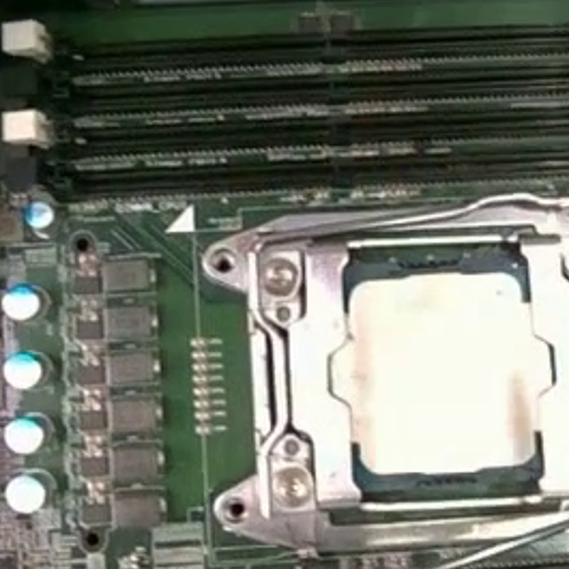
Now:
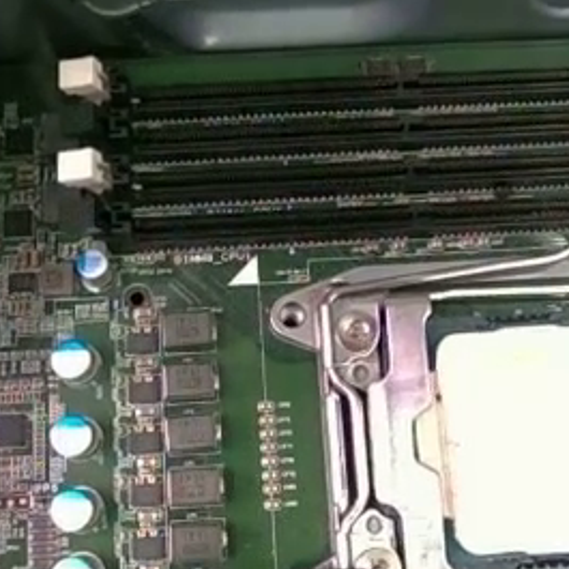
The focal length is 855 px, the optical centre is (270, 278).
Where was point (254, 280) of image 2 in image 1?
[189, 227]
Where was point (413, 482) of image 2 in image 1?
[326, 411]
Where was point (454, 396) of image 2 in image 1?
[365, 335]
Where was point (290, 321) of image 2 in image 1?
[223, 265]
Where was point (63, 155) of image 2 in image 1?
[8, 116]
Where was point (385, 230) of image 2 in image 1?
[311, 181]
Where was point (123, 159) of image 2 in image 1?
[65, 118]
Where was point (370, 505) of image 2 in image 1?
[288, 431]
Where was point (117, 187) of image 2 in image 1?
[59, 145]
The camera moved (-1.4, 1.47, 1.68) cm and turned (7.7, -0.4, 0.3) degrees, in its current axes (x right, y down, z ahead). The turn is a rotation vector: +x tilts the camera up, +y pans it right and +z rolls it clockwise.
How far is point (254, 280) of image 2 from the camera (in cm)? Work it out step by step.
Same point in image 1: (189, 227)
Lens distortion: small
With the camera's turn undone = (189, 227) rotated by (-7.7, 0.4, -0.3) degrees = (195, 342)
Disparity in y = 342 - 280 = 62 px
Pixels from centre = 342 - 278 = 64 px
Depth = (focal length * move down - pixels from centre * move ahead) / disparity = (855 * 1.47 - 64 * 1.68) / 62 = (1256.85 - 107.52) / 62 = 1149.33 / 62 = 18.5 cm
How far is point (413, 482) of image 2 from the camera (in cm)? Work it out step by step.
Same point in image 1: (326, 411)
Lens distortion: small
With the camera's turn undone = (326, 411) rotated by (-7.7, 0.4, -0.3) degrees = (335, 532)
Disparity in x = 335 - 413 = -78 px
Pixels from centre = 335 - 270 = 65 px
Depth = (focal length * move right - pixels from centre * move ahead) / disparity = (855 * (-1.4) - 65 * 1.68) / (-78) = (-1197 - 109.2) / (-78) = -1306.2 / (-78) = 16.7 cm
